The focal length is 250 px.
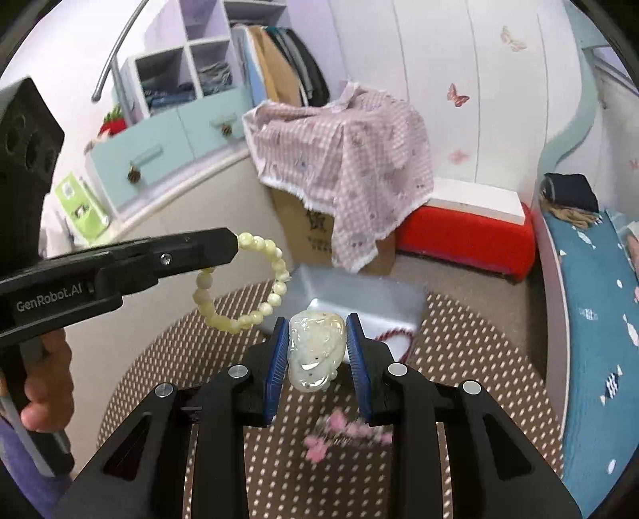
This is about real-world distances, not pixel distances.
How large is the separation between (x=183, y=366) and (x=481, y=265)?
133.5cm

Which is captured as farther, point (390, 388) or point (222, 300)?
point (222, 300)

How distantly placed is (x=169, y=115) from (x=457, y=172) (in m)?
1.456

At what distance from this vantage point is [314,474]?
161mm

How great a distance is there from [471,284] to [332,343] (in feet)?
4.236

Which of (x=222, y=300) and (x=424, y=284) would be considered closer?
(x=222, y=300)

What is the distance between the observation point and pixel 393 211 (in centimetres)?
98.0

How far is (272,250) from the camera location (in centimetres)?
14.8

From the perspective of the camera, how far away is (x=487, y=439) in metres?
0.042

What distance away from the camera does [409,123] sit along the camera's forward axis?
0.945 meters

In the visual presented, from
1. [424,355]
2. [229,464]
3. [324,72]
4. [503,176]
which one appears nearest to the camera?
[229,464]

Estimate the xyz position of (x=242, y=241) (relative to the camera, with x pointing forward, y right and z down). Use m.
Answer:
(0.129, -0.039, -0.013)

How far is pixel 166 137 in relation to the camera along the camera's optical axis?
0.701 meters

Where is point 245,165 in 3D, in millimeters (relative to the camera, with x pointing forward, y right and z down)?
(926, -284, -415)

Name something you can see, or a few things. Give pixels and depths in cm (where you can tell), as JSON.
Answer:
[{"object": "box", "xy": [360, 298], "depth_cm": 26.9}, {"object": "red cord", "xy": [393, 337]}, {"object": "table", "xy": [160, 359], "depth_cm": 28.9}, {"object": "pendant", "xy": [316, 349], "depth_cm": 11.5}]

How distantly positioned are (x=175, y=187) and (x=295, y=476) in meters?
0.937

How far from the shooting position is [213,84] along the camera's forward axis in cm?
81.5

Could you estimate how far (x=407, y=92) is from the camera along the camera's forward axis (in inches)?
40.61
